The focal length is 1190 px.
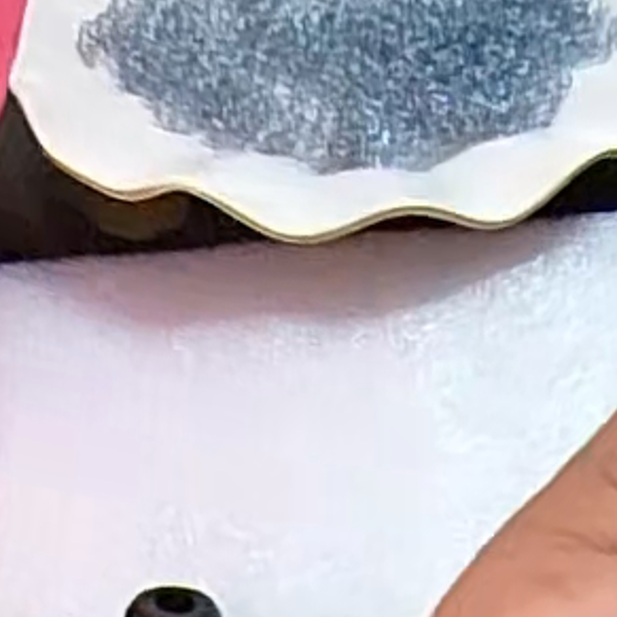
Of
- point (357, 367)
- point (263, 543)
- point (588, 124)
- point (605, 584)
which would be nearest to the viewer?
point (605, 584)

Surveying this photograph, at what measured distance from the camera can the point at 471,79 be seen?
316 mm

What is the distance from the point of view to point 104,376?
0.262 meters

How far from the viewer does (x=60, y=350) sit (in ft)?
0.876

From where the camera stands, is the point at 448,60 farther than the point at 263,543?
Yes

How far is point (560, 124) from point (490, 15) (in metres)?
0.039

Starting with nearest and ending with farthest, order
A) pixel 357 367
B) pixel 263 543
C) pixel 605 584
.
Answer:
pixel 605 584
pixel 263 543
pixel 357 367

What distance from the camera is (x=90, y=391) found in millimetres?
259

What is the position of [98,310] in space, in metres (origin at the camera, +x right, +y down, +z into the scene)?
(-0.047, 0.001, 0.275)

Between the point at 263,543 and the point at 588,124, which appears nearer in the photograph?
the point at 263,543

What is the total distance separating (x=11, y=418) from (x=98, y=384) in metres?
0.019

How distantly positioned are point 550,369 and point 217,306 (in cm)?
7.6

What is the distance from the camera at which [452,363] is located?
0.260 m

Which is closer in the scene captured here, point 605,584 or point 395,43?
point 605,584

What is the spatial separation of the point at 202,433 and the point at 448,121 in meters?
0.108

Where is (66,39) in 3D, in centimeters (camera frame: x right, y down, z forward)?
(-6.1, -6.8, 31.7)

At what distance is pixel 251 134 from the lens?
1.011 feet

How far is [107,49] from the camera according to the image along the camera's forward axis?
0.320 m

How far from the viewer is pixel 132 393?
25.9cm

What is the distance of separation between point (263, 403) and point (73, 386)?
41 mm

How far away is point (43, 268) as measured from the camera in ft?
0.935

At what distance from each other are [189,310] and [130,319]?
13mm

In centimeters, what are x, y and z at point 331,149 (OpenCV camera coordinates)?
(0.6, -4.0, 30.6)
